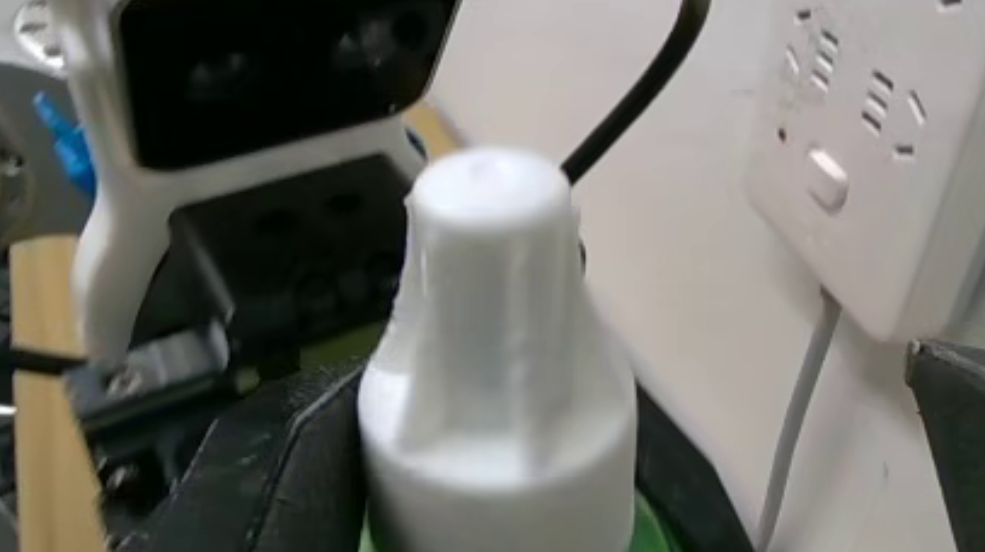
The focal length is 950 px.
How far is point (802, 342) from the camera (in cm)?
35.2
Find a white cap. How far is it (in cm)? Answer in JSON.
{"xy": [499, 386], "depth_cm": 8.9}
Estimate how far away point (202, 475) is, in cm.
7.7
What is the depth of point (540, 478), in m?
0.091
